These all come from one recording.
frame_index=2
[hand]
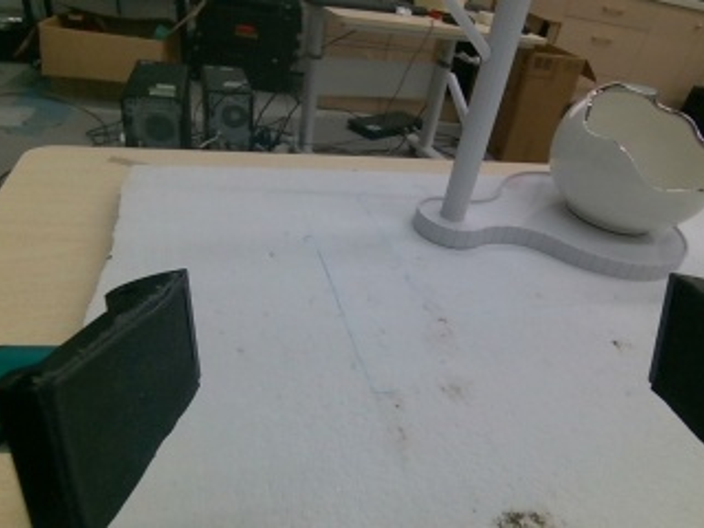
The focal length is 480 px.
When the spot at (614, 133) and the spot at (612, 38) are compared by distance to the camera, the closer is the spot at (614, 133).
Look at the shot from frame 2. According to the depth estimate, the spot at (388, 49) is 236 centimetres from the camera.
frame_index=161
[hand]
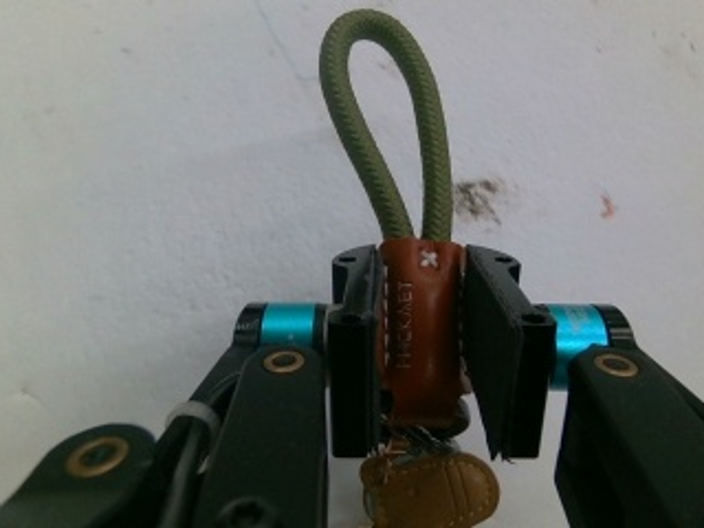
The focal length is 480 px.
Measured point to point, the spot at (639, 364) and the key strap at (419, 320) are 4 centimetres apart.
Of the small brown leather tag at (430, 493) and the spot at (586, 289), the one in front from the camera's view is the small brown leather tag at (430, 493).
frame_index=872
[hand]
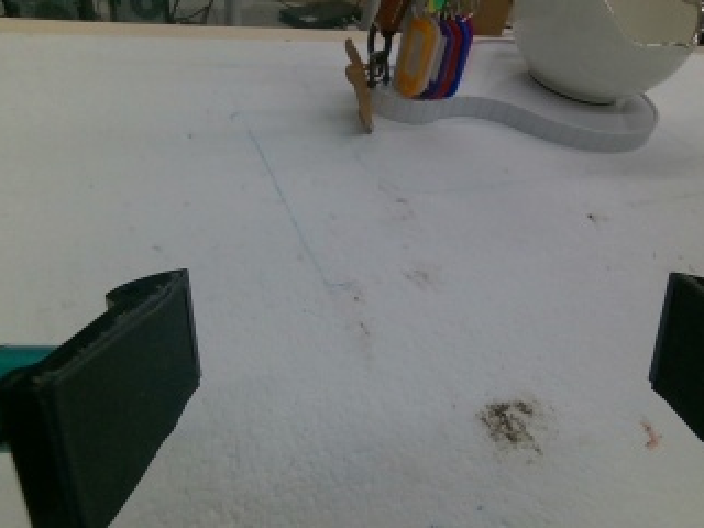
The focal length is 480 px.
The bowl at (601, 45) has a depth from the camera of 31 centimetres.
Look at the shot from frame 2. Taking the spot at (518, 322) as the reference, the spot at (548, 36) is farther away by 196 centimetres.
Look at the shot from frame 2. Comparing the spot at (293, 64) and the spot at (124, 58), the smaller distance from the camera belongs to the spot at (124, 58).
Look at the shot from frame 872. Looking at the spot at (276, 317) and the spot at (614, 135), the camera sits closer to the spot at (276, 317).
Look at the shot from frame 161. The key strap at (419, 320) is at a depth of 10 centimetres.
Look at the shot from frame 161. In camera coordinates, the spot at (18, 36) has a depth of 20 centimetres.
